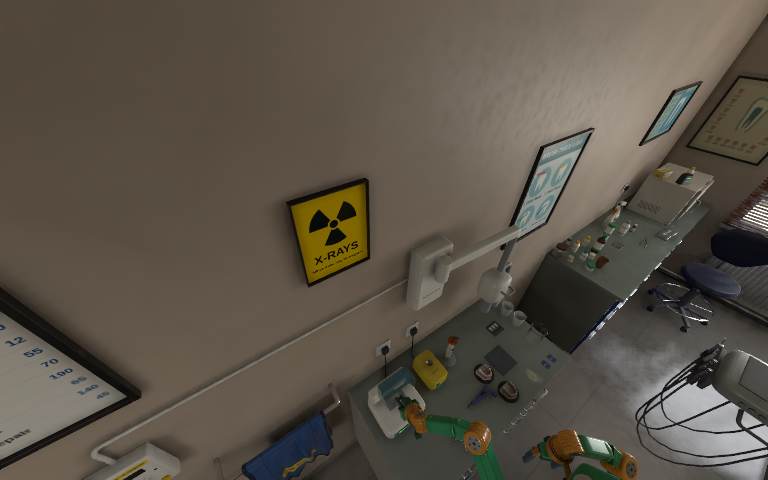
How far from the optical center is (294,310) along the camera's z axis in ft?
2.74

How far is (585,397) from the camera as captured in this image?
7.250 feet

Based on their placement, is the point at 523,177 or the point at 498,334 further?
the point at 498,334

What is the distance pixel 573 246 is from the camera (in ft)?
7.15

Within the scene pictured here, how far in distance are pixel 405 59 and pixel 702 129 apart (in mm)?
3645

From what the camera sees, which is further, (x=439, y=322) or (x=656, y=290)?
(x=656, y=290)

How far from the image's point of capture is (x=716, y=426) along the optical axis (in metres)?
2.07

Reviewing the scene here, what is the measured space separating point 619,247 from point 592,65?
5.372ft

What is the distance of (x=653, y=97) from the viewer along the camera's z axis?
5.466 feet

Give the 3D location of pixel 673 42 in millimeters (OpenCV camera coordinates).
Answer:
(1456, -993, 1390)

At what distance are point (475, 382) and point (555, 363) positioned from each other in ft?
1.57

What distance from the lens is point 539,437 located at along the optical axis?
1998 millimetres

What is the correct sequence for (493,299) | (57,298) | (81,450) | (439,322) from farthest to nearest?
(439,322), (493,299), (81,450), (57,298)

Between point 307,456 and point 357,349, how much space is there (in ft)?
1.79

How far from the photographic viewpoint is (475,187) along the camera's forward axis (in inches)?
41.38

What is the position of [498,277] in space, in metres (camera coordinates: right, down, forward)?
(0.568, 0.186, 1.370)

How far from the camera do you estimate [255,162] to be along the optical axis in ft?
1.76

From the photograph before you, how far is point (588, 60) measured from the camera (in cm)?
102.5

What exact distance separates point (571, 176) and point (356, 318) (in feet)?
4.78

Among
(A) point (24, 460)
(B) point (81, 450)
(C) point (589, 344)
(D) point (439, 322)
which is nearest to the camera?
(A) point (24, 460)

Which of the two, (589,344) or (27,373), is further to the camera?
(589,344)

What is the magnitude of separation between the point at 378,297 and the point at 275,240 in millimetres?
531

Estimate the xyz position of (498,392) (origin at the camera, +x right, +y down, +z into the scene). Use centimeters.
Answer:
(57.7, 76.8, 139.3)
